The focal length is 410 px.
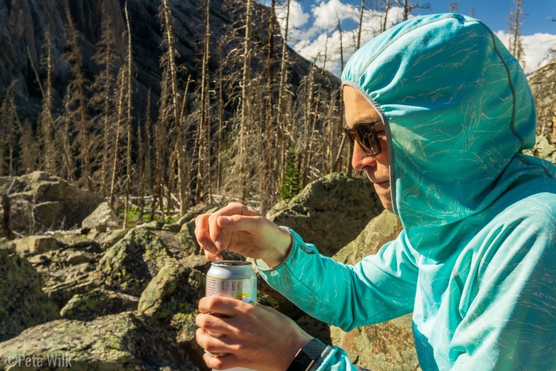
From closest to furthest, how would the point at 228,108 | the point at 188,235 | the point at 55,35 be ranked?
the point at 188,235, the point at 55,35, the point at 228,108

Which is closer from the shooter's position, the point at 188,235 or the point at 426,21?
the point at 426,21

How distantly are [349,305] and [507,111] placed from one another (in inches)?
44.3

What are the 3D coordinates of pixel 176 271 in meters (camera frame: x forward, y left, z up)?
(4.49, 1.10, -0.93)

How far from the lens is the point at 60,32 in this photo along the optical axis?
55094mm

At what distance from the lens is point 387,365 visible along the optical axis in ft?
11.4

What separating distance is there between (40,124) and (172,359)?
4340cm

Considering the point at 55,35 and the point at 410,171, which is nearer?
the point at 410,171

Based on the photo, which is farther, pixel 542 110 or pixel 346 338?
pixel 542 110

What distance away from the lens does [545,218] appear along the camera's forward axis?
1.06m

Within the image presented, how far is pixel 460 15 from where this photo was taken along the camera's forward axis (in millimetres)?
1483

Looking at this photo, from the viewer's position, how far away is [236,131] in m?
14.9

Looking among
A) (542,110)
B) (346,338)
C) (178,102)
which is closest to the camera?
(346,338)

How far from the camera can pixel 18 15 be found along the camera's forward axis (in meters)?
48.6

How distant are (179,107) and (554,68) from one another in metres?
12.5

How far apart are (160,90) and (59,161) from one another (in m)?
27.7

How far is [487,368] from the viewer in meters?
1.06

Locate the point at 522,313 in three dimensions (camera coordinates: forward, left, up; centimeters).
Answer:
(103, -61, -32)

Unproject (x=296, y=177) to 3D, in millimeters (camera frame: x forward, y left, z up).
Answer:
(14656, -652, 271)

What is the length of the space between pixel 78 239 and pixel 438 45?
12.1 m

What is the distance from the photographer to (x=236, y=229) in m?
1.75

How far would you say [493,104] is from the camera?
133 centimetres

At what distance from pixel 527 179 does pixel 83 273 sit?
706 cm
